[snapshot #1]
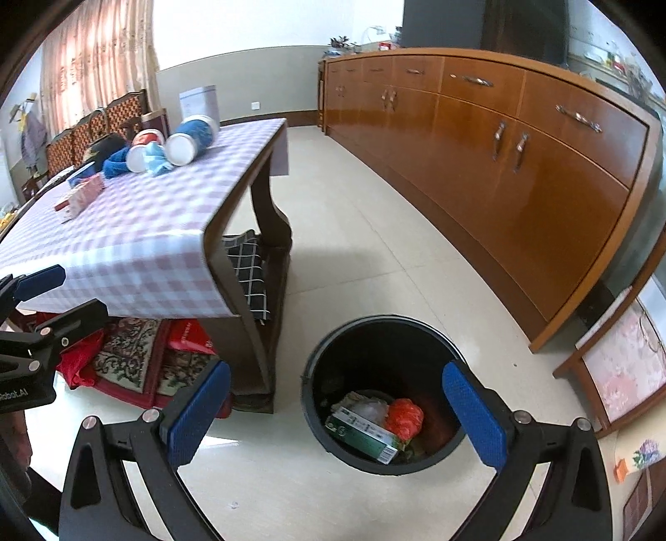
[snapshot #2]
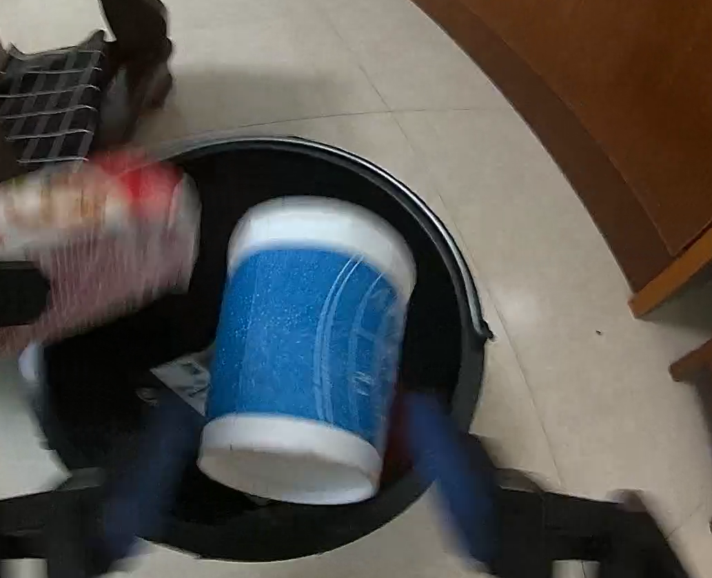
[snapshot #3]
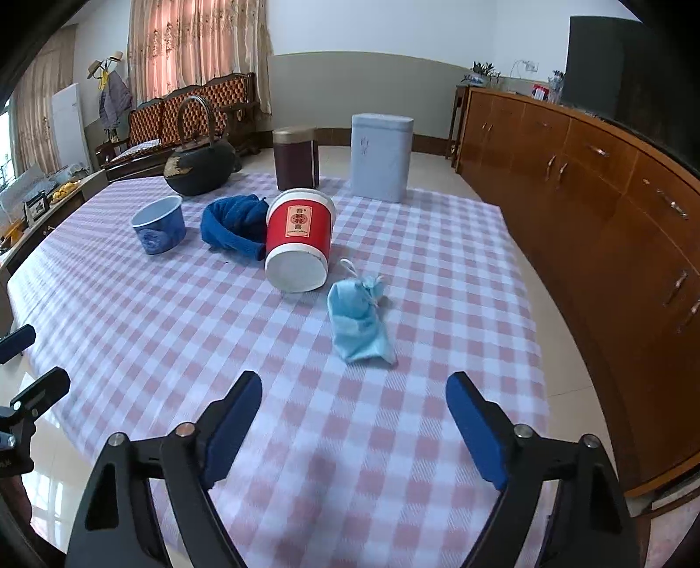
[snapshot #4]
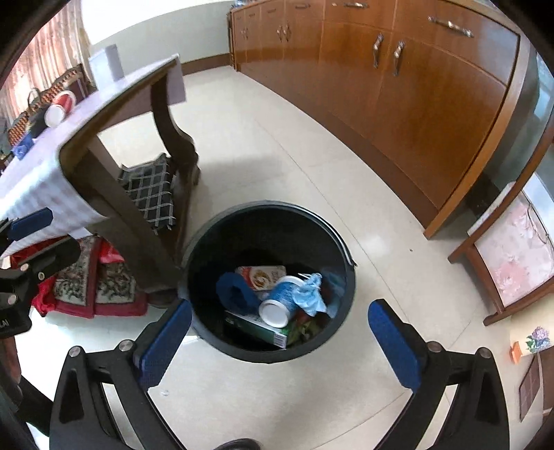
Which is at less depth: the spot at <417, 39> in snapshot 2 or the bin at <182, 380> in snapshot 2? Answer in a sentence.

Depth-wise, of the spot at <417, 39> in snapshot 2 and the bin at <182, 380> in snapshot 2, the nearer is the bin at <182, 380> in snapshot 2.

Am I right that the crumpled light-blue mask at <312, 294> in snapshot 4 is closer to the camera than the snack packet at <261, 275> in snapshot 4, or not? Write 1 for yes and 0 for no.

1

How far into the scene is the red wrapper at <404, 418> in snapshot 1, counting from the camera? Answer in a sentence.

The distance from the camera to the red wrapper at <404, 418> in snapshot 1 is 41.9 centimetres.

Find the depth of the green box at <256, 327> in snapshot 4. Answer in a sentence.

The green box at <256, 327> in snapshot 4 sits 35.9 centimetres from the camera.

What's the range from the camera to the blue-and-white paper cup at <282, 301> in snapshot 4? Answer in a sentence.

Relative to the camera, the blue-and-white paper cup at <282, 301> in snapshot 4 sits at a depth of 34.5 centimetres.

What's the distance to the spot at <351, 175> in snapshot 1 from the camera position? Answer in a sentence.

The range from the camera to the spot at <351, 175> in snapshot 1 is 138.4 centimetres.

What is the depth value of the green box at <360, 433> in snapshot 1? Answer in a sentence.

From the look of it, the green box at <360, 433> in snapshot 1 is 37.8 centimetres from the camera.

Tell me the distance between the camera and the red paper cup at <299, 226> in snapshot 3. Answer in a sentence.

The red paper cup at <299, 226> in snapshot 3 appears at a camera distance of 21.2 centimetres.

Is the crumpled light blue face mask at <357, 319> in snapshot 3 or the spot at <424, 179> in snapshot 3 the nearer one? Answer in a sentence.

Looking at the crumpled light blue face mask at <357, 319> in snapshot 3 and the spot at <424, 179> in snapshot 3, what sits nearer the lens is the crumpled light blue face mask at <357, 319> in snapshot 3.

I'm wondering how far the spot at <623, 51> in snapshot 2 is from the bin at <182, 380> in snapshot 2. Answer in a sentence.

Between the bin at <182, 380> in snapshot 2 and the spot at <623, 51> in snapshot 2, the distance is 69.6 centimetres.

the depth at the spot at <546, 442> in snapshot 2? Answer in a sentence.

The range from the camera to the spot at <546, 442> in snapshot 2 is 44.0 centimetres.

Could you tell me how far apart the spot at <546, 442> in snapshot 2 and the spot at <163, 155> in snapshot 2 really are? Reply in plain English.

Straight-line distance, the spot at <546, 442> in snapshot 2 to the spot at <163, 155> in snapshot 2: 48.1 centimetres.

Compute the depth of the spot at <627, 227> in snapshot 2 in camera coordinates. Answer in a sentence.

The depth at the spot at <627, 227> in snapshot 2 is 56.1 centimetres.

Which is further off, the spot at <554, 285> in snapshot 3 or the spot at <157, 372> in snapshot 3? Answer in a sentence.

In terms of distance to the camera, between the spot at <554, 285> in snapshot 3 and the spot at <157, 372> in snapshot 3 the larger belongs to the spot at <554, 285> in snapshot 3.

